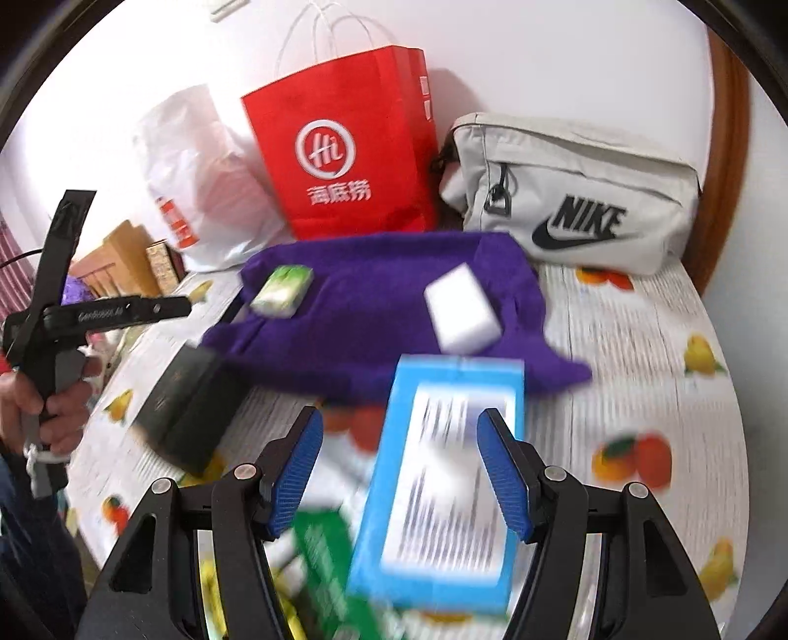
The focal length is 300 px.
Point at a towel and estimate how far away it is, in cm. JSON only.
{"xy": [375, 315], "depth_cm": 32.5}
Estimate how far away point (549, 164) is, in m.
0.27
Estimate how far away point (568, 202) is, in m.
0.28
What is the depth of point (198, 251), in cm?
41.5
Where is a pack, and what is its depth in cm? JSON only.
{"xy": [282, 289], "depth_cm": 34.5}
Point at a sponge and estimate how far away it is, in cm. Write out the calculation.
Location: (461, 308)
Endpoints: (433, 325), (487, 299)
Apparent span = √((487 − 433)² + (325 − 299)²) = 60 px
Real span ≈ 5.4 cm
Depth = focal length × real span / apparent span = 300 × 5.4 / 60 = 27.0 cm
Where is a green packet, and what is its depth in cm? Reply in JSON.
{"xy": [335, 566], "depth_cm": 16.0}
